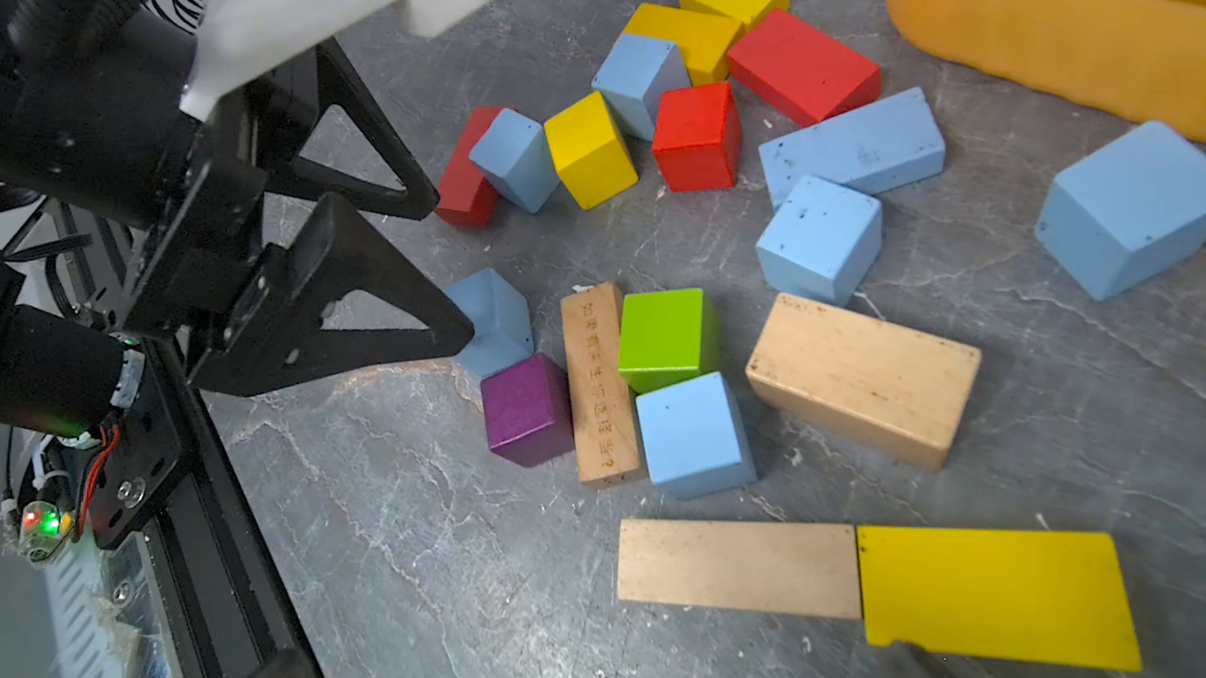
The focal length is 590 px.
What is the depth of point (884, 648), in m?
0.172
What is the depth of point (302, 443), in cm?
30.2
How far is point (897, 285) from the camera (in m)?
0.209
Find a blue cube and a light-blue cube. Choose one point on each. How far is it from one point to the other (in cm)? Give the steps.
Blue cube: pixel (488, 301), depth ~ 24.5 cm
Light-blue cube: pixel (1136, 206), depth ~ 16.1 cm
Gap in the image plane ~ 19.4 cm
Depth gap = 24.5 - 16.1 = 8.4 cm
Straight-line distance = sqrt(gap in the image plane**2 + depth gap**2) = sqrt(19.4**2 + 8.4**2) = 21.1 cm
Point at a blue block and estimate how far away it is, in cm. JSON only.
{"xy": [879, 148], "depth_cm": 21.4}
